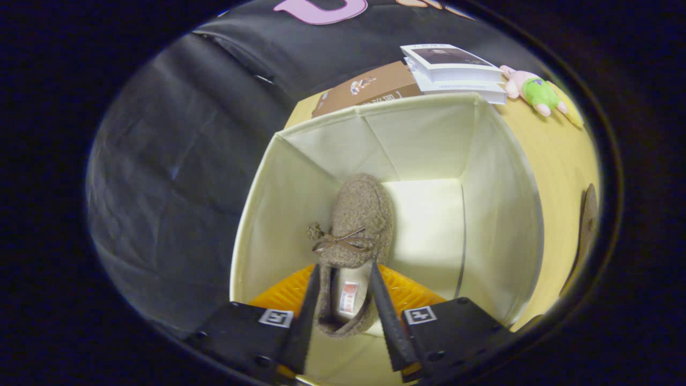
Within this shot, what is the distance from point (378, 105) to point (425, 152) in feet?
0.260

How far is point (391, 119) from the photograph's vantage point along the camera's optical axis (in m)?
0.127

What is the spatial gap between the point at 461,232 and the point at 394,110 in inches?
7.07

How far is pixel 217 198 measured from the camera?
48.7 centimetres

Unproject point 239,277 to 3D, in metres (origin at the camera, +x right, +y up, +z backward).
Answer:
(-0.092, -0.076, -0.115)

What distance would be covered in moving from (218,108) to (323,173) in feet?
1.975

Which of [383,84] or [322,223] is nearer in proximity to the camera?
[322,223]

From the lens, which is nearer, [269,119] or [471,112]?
[471,112]

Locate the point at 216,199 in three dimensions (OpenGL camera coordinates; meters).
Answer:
(-0.449, 0.003, -0.482)

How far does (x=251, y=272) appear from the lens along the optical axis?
5.03 inches

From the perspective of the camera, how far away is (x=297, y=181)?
0.196 m

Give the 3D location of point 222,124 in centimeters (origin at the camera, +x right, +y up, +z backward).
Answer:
(-46.0, 31.7, -46.6)

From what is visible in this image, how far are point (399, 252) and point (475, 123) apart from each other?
0.200 m

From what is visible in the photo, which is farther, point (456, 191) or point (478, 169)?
point (456, 191)

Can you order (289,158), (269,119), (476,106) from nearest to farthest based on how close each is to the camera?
(476,106) < (289,158) < (269,119)

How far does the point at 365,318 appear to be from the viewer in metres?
0.123

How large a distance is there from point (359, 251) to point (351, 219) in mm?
45

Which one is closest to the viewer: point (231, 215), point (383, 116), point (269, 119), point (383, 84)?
point (383, 116)

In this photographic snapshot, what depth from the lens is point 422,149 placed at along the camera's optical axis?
0.159 metres

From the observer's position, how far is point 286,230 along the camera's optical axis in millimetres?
176

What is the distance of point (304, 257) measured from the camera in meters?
0.193

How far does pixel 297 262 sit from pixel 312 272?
0.062m

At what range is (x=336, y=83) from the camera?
2.004 feet
